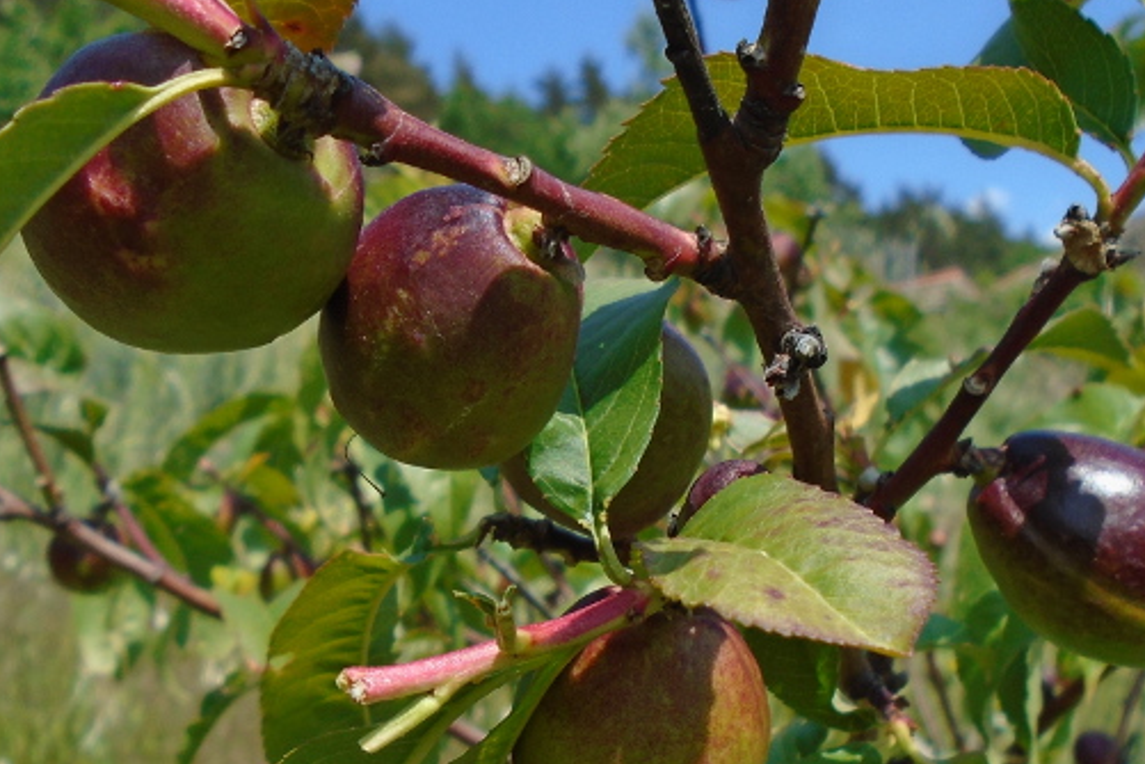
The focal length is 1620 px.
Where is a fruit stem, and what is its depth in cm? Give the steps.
Location: (494, 653)
Edge pixels: (350, 696), (650, 602)
Span in the image = sqrt((650 - 350)**2 + (696 - 602)**2) = 314 px
Physical span ~ 4.4 cm
Depth = focal length * physical span / span in the image = 1620 * 4.4 / 314 = 22.7 cm
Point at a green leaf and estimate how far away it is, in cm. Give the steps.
Location: (846, 113)
Edge pixels: (609, 145), (1066, 99)
Span in the image = sqrt((1066 - 609)**2 + (145 - 99)**2) = 459 px
Physical span ~ 6.8 cm
Depth = focal length * physical span / span in the image = 1620 * 6.8 / 459 = 24.0 cm
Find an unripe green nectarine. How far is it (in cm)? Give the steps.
Location: (195, 216)
Edge pixels: (42, 92), (339, 282)
Span in the image = sqrt((339 - 42)**2 + (282 - 92)**2) = 353 px
Physical span ~ 4.4 cm
Depth = focal length * physical span / span in the image = 1620 * 4.4 / 353 = 20.2 cm
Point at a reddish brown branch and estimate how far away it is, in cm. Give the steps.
Location: (974, 392)
Edge pixels: (878, 515), (1075, 266)
Span in the image = sqrt((1075 - 878)**2 + (515 - 266)**2) = 318 px
Physical span ~ 5.0 cm
Depth = focal length * physical span / span in the image = 1620 * 5.0 / 318 = 25.5 cm
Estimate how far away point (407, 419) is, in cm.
22.6
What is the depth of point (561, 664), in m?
0.238
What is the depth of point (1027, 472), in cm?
26.5
